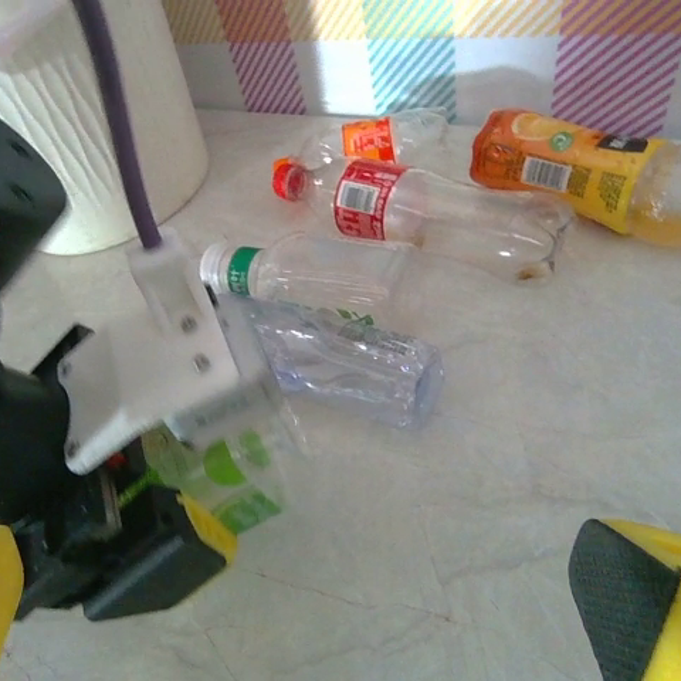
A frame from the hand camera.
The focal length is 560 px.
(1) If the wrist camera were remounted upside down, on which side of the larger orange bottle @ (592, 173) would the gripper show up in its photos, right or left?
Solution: Right
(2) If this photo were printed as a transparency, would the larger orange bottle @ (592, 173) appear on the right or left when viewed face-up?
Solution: Right
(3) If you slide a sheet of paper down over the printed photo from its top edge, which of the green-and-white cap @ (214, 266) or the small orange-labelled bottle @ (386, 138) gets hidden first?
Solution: The small orange-labelled bottle
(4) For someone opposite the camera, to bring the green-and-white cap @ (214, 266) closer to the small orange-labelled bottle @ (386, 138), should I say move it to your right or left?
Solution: Left
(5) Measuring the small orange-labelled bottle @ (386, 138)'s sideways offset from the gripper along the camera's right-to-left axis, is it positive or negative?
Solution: Negative
